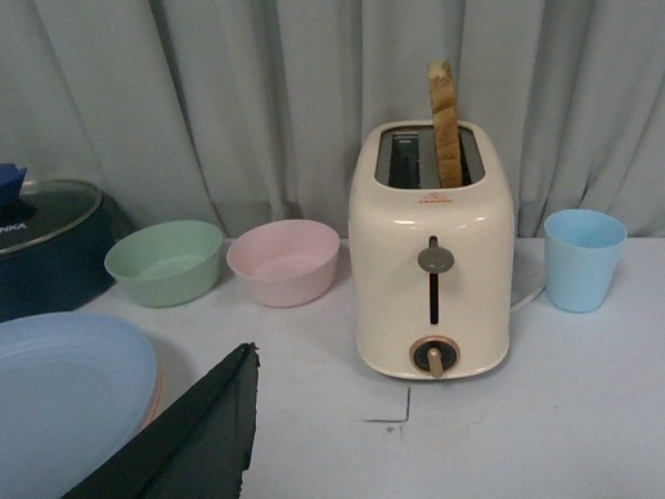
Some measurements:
<question>In 3D, how far are the fingertips from the cream toaster (centimetres)? Round it. Just the number.</question>
<answer>26</answer>
